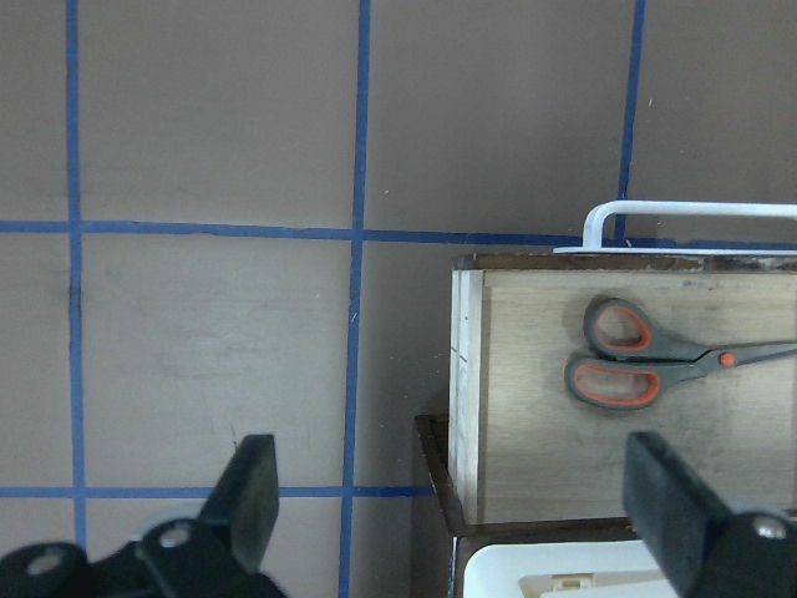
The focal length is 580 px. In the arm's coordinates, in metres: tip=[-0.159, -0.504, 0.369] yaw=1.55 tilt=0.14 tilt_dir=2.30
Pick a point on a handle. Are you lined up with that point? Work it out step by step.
Handle: at (624, 206)
Spot straight below the gripper: (390, 295)
Error right in the image ≈ 0.144 m
Error up in the image ≈ 0.070 m
Image right, in the arm's axes = (cos(yaw), sin(yaw)) = (cos(1.55), sin(1.55)) = (0.021, 1.000)
Image up, in the arm's axes = (-sin(yaw), cos(yaw)) = (-1.000, 0.021)
Move = error right × image right + error up × image up = 0.144 × (0.021, 1.000) + 0.070 × (-1.000, 0.021) = (-0.067, 0.145) m
Goal = tip + move = (-0.159, -0.504) + (-0.067, 0.145) = (-0.226, -0.359) m
Length of the move = √((-0.067)² + 0.145²) = 0.160 m
Lined up (within 0.02 m)? 0.160 ≥ 0.02, so no
